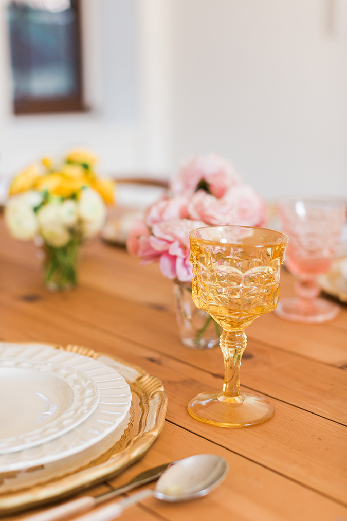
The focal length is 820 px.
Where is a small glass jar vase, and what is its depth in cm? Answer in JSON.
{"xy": [194, 320], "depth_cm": 77.9}
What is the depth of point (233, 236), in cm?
65.3
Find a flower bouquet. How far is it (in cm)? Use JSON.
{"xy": [185, 214], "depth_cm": 75.5}
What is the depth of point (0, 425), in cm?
59.2
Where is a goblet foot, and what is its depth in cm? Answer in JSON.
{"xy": [231, 409], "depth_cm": 64.0}
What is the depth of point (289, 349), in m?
0.774
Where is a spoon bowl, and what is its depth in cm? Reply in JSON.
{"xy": [191, 478], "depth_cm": 55.0}
